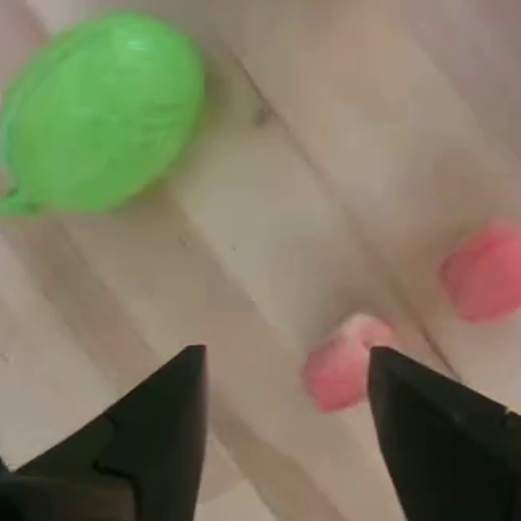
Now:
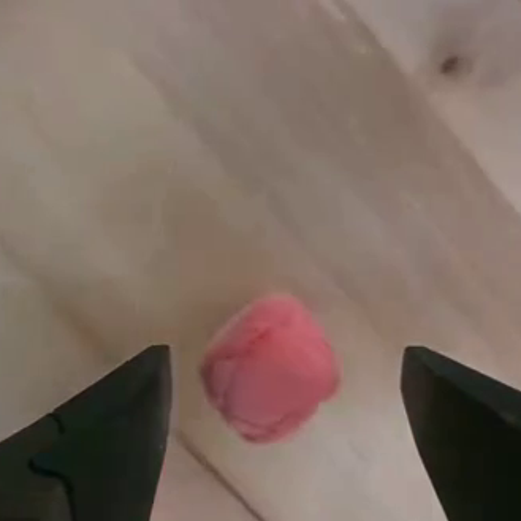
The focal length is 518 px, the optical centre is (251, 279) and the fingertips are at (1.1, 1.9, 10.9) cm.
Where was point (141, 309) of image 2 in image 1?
[406, 228]
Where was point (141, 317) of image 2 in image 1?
[405, 233]
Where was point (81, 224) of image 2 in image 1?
[372, 167]
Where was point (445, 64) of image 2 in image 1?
out of view
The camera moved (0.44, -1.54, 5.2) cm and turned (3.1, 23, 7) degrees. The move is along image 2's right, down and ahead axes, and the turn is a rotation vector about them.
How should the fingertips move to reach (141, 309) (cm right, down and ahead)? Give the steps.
Same point in image 1: (406, 228)
Lens distortion: small
With the camera's turn undone = (406, 228) rotated by (-3.1, -23, -7) degrees = (188, 252)
Shift in y = 252 - 309 = -57 px
Pixels from centre = 252 - 279 = -27 px
Depth = (focal length * move down - pixels from centre * move ahead) / shift = (518 * (-1.54) - (-27) * 5.2) / (-57) = (-797.72 - (-140.4)) / (-57) = -657.32 / (-57) = 11.5 cm
Right of the camera = (x - centre x) * depth / focal length = (141 - 251) * 11.5 / 518 = -2.4 cm
Down from the camera = (y - centre y) * depth / focal length = (309 - 279) * 11.5 / 518 = 0.7 cm
From the fingertips = (right, down, depth) - fingertips = (-2.4, 0.7, 11.5) - (1.1, 1.9, 10.9) = (-3.5, -1.2, 0.6) cm
Between the fingers? maybe
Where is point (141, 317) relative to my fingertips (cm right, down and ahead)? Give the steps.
Same point in image 1: (405, 233)
Lens distortion: small
With the camera's turn undone = (405, 233) rotated by (-3.1, -23, -7) degrees = (188, 257)
Shift in y = 257 - 317 = -60 px
Pixels from centre = 257 - 279 = -22 px
Depth = (focal length * move down - pixels from centre * move ahead) / shift = (518 * (-1.54) - (-22) * 5.2) / (-60) = (-797.72 - (-114.4)) / (-60) = -683.32 / (-60) = 11.4 cm
Right of the camera = (x - centre x) * depth / focal length = (141 - 251) * 11.4 / 518 = -2.4 cm
Down from the camera = (y - centre y) * depth / focal length = (317 - 279) * 11.4 / 518 = 0.8 cm
From the fingertips = (right, down, depth) - fingertips = (-2.4, 0.8, 11.4) - (1.1, 1.9, 10.9) = (-3.5, -1.1, 0.5) cm
Between the fingers? maybe
